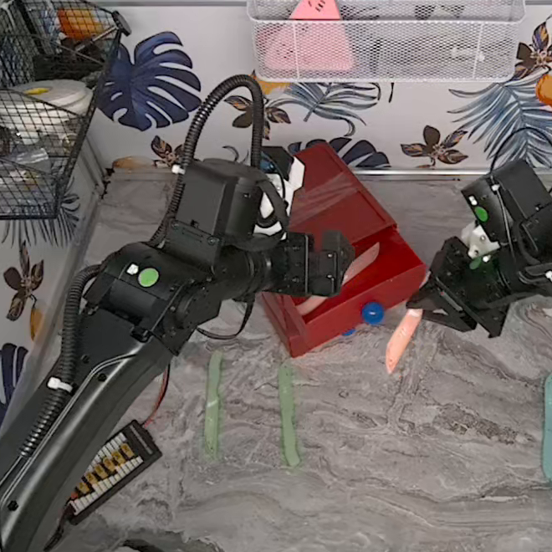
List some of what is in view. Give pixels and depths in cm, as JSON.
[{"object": "left yellow connector board", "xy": [147, 451], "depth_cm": 87.6}]
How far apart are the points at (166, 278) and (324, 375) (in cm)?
54.4
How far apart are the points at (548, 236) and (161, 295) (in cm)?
33.2
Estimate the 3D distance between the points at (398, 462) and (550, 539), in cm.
22.1
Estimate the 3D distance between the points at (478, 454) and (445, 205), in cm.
48.5
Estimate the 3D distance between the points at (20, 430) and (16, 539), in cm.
6.8
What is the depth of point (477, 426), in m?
0.922
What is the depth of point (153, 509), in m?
0.844
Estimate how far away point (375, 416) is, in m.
0.926
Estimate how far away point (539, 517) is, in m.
0.840
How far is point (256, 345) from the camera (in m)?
0.999
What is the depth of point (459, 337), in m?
1.011
